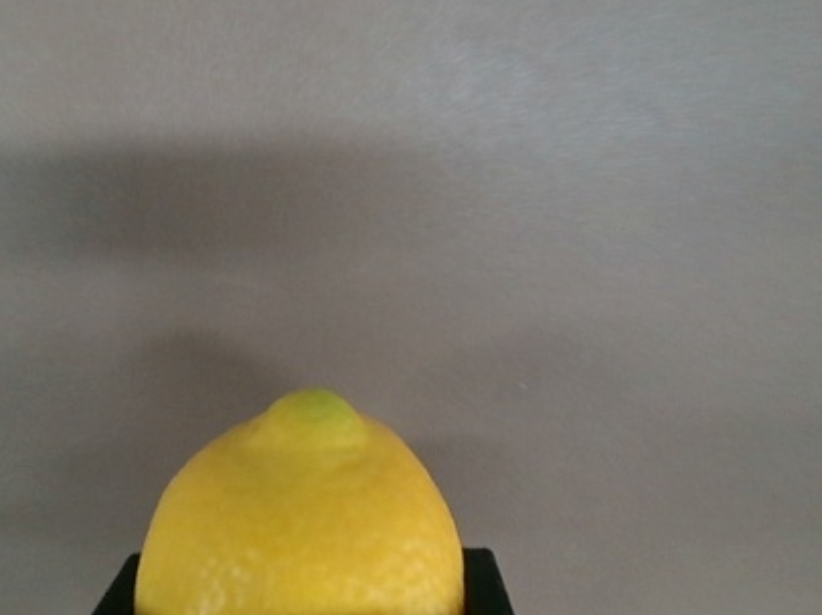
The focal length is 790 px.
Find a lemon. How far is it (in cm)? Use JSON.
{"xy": [300, 581], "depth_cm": 12.2}
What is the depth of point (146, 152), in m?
0.20
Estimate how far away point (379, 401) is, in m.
0.21
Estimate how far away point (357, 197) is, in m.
0.20
